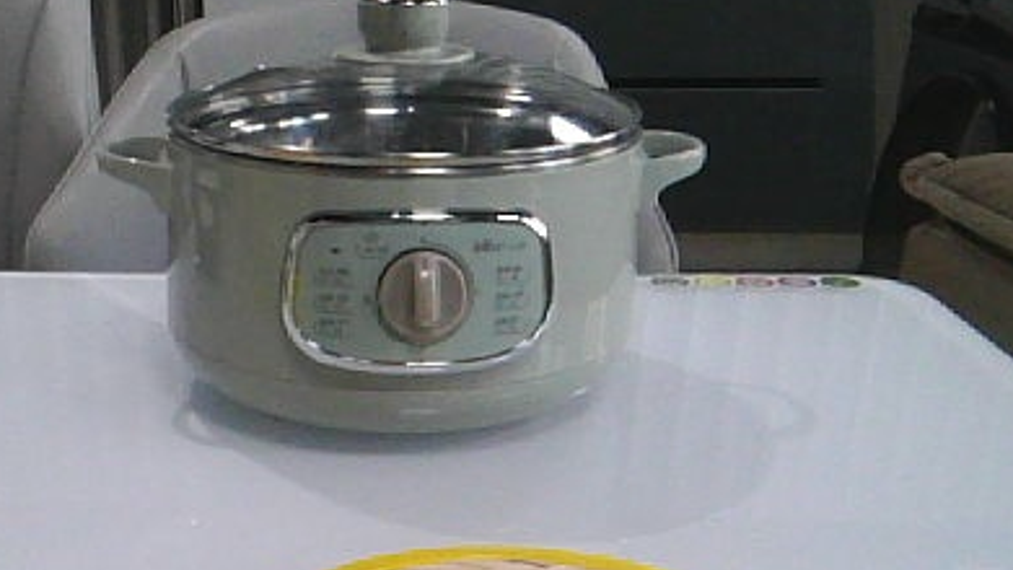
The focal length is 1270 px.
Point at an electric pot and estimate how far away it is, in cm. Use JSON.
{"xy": [402, 216], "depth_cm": 54.9}
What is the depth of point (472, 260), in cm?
55.5
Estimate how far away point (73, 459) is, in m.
0.609
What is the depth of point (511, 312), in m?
0.568
